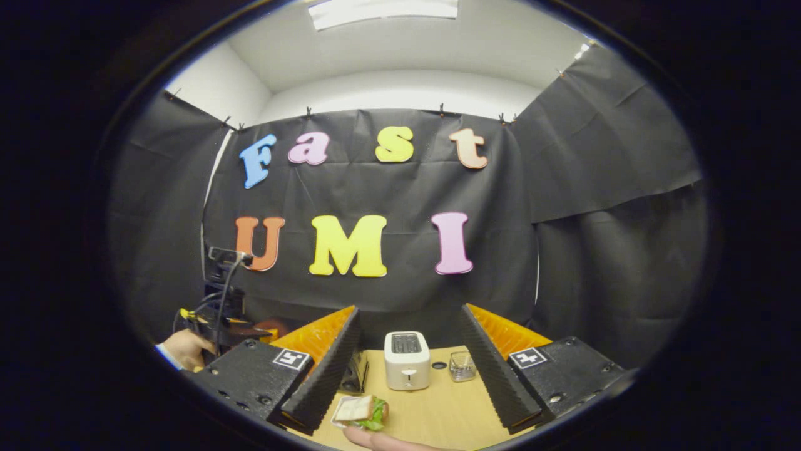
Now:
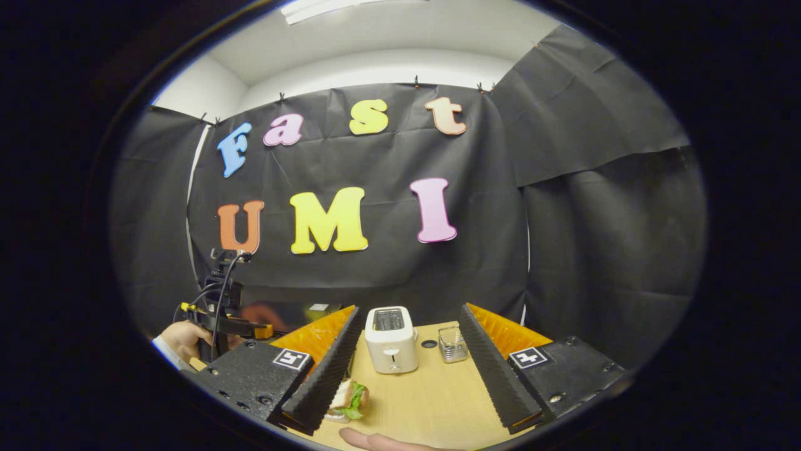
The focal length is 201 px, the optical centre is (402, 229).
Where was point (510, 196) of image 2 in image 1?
[524, 233]
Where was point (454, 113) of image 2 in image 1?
[477, 145]
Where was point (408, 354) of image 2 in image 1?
[423, 374]
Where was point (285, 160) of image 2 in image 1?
[309, 180]
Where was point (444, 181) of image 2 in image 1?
[464, 216]
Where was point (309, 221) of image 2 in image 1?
[330, 244]
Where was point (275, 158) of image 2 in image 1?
[299, 176]
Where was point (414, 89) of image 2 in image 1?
[439, 118]
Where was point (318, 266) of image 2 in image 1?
[336, 288]
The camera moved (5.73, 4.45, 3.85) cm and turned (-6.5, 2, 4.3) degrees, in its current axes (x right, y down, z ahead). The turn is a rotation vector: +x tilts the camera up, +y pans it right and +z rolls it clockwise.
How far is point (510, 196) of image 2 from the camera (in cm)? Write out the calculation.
Match in image 1: (524, 233)
Lens distortion: too large to triangulate
Depth by eye ≈ 82.9 cm
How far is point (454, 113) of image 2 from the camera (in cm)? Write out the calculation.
Match in image 1: (477, 145)
Lens distortion: too large to triangulate
Depth by eye ≈ 87.2 cm
